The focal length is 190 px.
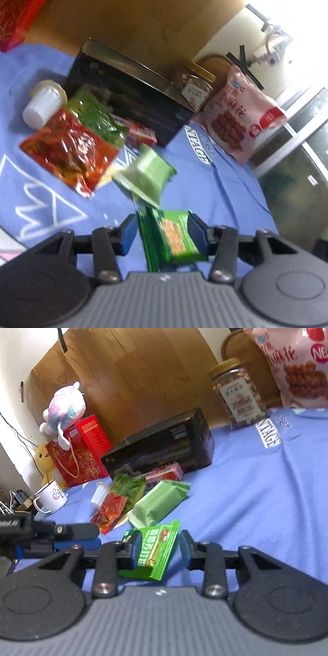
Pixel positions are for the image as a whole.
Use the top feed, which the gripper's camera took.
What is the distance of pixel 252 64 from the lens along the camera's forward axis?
0.518 meters

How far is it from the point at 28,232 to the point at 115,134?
0.509ft

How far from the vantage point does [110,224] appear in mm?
166

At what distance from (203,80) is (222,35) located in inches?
6.58

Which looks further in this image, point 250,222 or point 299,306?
point 250,222

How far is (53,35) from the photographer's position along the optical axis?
31.2 centimetres

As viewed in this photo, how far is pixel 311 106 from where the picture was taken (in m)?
0.572

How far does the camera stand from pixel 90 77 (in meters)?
0.207

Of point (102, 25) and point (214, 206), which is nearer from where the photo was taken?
point (214, 206)

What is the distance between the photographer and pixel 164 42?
419 millimetres

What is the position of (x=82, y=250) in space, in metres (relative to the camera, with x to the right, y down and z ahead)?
(-0.041, 0.043, 0.083)

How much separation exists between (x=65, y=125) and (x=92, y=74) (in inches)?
2.87

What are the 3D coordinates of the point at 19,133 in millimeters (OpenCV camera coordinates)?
(-148, -33, 153)

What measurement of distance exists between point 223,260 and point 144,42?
1.603ft

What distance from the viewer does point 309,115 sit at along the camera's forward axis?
22.68 inches

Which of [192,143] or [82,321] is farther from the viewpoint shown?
[192,143]

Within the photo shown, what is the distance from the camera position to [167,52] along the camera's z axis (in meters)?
0.446
